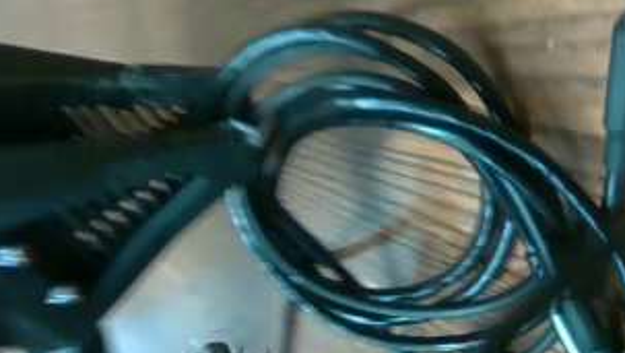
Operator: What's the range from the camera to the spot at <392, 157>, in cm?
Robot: 22.0 cm
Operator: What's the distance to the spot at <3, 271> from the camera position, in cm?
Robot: 17.1 cm
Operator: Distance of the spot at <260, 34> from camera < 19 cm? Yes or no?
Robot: no
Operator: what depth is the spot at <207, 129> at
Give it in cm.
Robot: 17.6 cm
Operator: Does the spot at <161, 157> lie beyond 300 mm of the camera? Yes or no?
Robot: no
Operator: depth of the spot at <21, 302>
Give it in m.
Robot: 0.178 m
